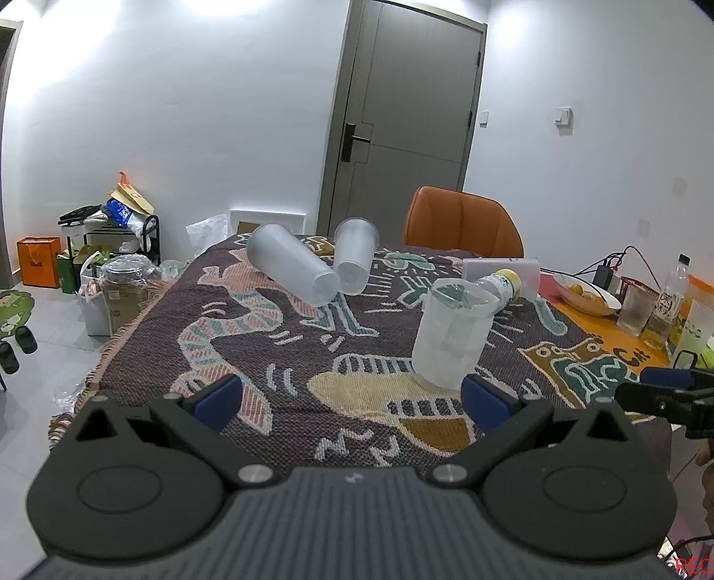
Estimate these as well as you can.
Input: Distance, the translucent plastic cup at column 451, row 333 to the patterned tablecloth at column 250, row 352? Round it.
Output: approx. 8 inches
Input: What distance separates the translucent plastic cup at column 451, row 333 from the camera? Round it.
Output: approx. 11 inches
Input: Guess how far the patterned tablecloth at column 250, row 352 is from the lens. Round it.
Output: approx. 13 inches
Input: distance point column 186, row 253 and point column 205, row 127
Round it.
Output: approx. 31 inches
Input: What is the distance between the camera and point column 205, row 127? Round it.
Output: approx. 64 inches
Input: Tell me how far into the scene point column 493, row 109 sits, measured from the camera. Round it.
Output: approx. 64 inches
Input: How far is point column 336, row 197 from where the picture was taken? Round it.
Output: approx. 77 inches
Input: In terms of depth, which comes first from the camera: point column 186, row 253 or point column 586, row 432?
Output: point column 586, row 432
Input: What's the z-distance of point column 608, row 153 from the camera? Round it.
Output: approx. 35 inches
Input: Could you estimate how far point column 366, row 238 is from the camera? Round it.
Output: approx. 23 inches
